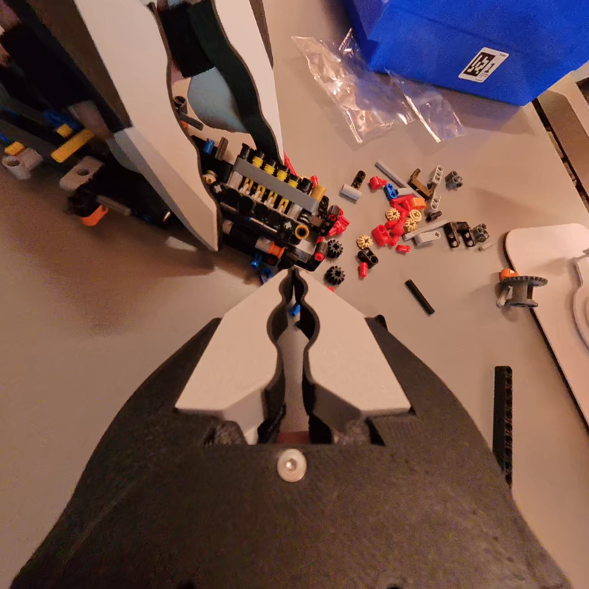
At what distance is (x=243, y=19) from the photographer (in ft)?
0.38

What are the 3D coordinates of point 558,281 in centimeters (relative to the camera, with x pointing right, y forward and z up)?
(26.5, 24.8, 1.3)

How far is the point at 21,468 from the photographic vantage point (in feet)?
0.34

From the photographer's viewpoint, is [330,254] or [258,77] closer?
[258,77]

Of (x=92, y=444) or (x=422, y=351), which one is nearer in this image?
(x=92, y=444)

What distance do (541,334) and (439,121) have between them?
0.23 m

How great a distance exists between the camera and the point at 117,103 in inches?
3.33

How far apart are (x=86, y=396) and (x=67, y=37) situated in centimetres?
13.4

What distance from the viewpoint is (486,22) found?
232 millimetres

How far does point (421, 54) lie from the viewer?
25.2cm

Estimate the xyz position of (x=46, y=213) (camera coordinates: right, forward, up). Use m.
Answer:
(-0.133, 0.133, 0.043)

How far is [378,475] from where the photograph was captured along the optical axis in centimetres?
4.8

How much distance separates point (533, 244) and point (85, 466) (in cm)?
39.0

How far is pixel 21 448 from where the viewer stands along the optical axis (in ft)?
0.34

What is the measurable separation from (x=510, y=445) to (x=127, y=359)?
9.69 inches

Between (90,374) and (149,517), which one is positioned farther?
(90,374)

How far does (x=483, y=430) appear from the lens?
0.17 metres

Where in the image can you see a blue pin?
(294,309)
